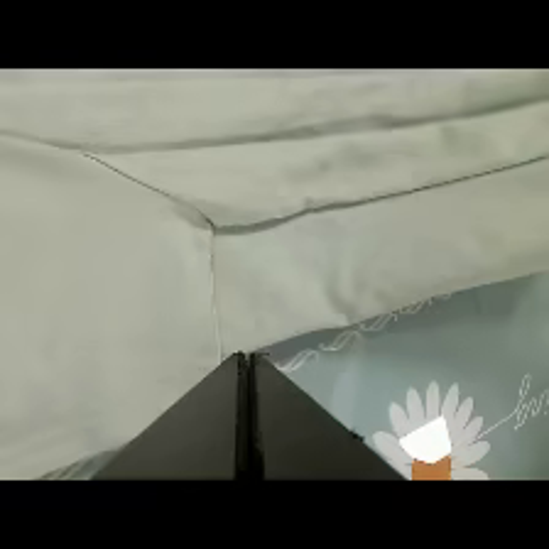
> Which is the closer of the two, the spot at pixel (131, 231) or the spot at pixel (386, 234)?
the spot at pixel (131, 231)
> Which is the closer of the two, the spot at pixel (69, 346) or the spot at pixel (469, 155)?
the spot at pixel (69, 346)
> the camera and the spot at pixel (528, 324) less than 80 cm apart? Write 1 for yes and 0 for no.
1
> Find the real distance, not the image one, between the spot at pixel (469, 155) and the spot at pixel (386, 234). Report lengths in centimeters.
about 10.5 cm
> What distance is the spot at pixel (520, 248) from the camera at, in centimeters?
about 46.3 cm
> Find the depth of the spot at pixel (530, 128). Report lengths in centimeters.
about 47.4 cm
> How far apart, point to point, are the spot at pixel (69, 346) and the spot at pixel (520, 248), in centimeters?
about 35.2 cm
